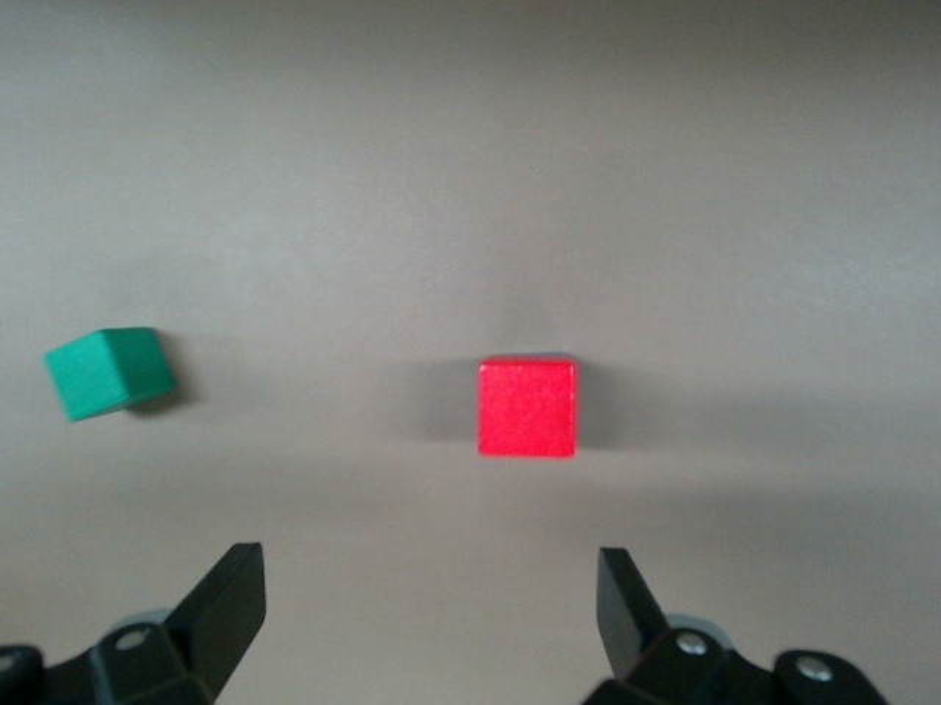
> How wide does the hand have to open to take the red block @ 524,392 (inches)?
Around 2.0in
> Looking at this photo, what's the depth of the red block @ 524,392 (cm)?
Around 30.3cm
